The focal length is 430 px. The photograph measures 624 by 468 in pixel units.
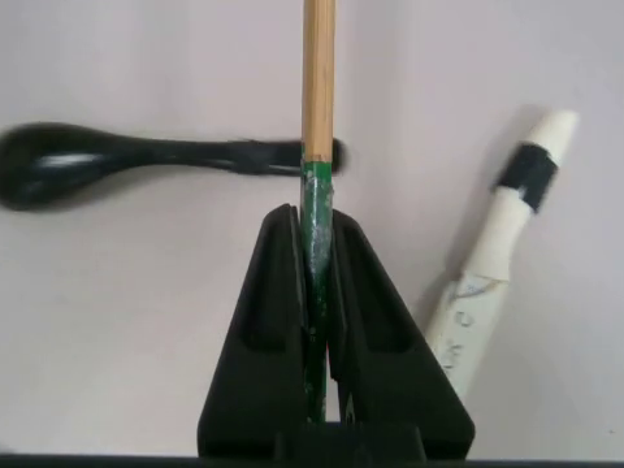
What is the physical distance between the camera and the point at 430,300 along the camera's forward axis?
0.239 m

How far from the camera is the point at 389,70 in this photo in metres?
0.232

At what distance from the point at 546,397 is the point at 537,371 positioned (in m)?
0.016

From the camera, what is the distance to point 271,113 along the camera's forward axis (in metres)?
0.250

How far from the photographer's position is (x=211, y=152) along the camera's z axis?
0.734ft

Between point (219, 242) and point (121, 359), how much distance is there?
0.078 m

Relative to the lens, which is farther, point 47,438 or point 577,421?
point 577,421

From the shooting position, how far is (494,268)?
0.225 metres

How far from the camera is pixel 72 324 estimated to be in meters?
0.207

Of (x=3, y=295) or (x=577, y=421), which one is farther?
(x=577, y=421)

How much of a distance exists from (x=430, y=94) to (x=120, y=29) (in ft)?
0.609

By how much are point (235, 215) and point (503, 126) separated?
15.4 cm

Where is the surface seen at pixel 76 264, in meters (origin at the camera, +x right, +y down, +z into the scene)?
(-0.123, 0.016, 0.214)

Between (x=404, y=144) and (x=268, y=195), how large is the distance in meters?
0.078

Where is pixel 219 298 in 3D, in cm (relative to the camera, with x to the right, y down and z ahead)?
(-5.0, 3.5, 22.6)

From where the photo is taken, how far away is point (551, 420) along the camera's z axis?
0.246 meters

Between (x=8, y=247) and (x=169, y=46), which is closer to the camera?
(x=8, y=247)

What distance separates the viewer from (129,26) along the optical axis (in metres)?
0.248

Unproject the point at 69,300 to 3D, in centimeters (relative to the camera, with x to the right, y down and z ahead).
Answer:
(-12.4, 3.4, 20.9)

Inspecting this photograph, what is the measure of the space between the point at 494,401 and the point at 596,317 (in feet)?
0.231

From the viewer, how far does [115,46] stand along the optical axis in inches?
9.69
